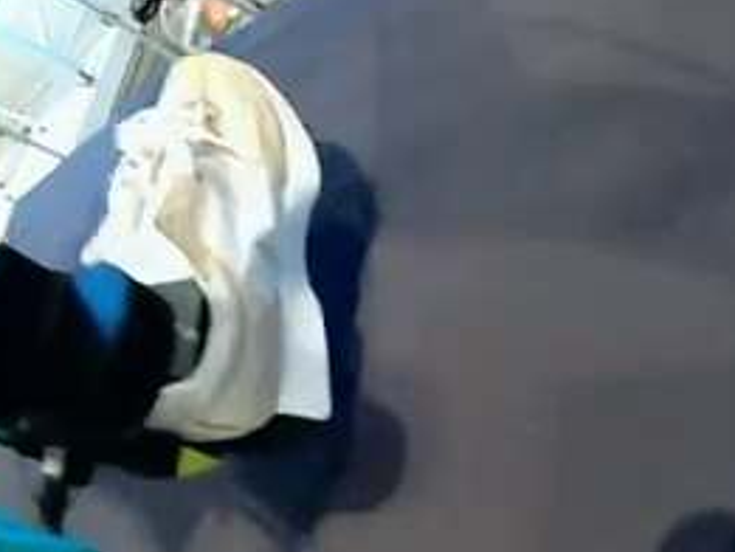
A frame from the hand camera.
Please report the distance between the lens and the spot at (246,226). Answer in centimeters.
34.1 cm
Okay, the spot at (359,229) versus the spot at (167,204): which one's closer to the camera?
The spot at (167,204)
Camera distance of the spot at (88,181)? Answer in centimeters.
85.3 cm
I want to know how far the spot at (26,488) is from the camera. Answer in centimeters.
62.4 cm
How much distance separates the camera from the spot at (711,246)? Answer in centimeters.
29.2 cm
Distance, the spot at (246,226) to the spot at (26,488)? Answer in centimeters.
53.9 cm
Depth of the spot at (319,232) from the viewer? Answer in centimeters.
48.0 cm
